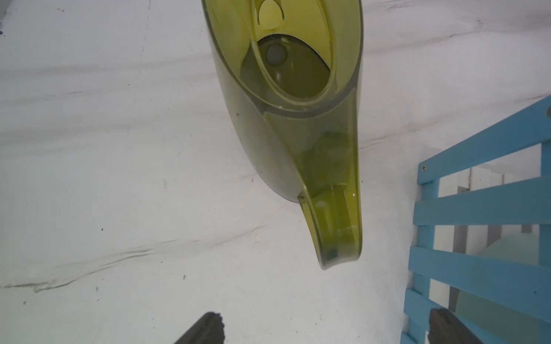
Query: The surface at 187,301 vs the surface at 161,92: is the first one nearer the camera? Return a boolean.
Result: true
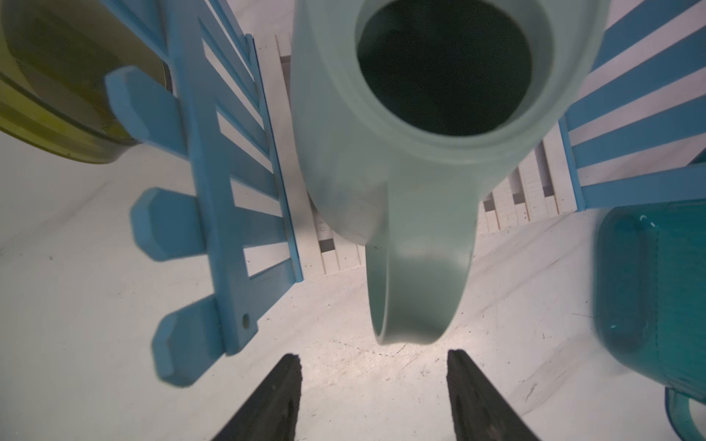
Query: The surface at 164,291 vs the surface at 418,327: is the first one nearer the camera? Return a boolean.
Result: false
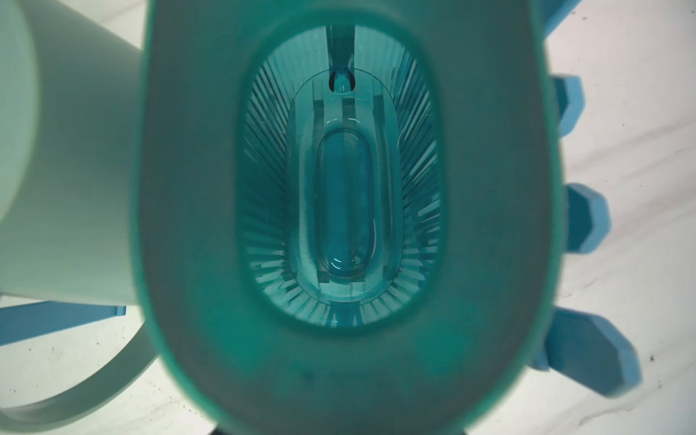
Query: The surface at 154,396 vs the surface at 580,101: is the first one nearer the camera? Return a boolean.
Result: false
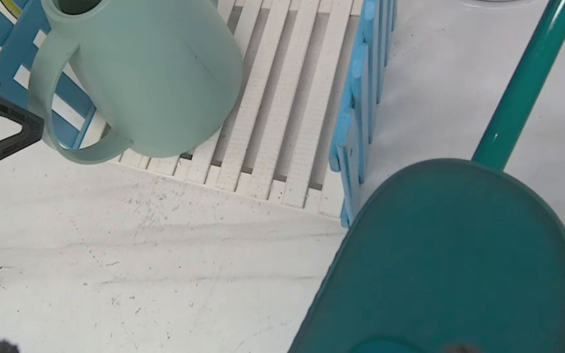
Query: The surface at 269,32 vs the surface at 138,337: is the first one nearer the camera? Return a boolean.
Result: false
